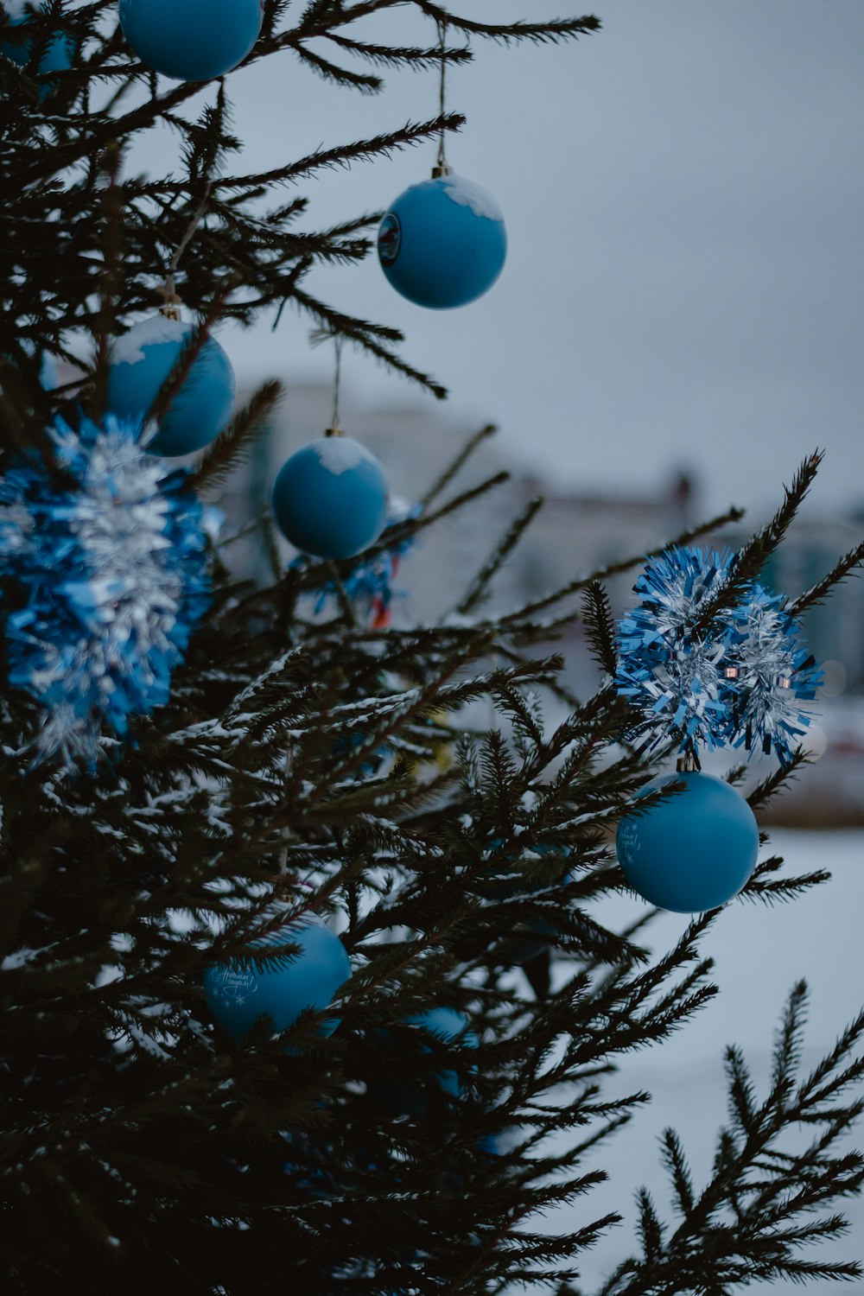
Of the ornament hanging string near [441, 101] and the blue glass bauble near [280, 982], the camera is farther from the ornament hanging string.
Along its longest axis, the ornament hanging string near [441, 101] measures 0.099 m.
A grasp on the blue glass bauble near [280, 982] requires a jaw opening of about 0.075 m.
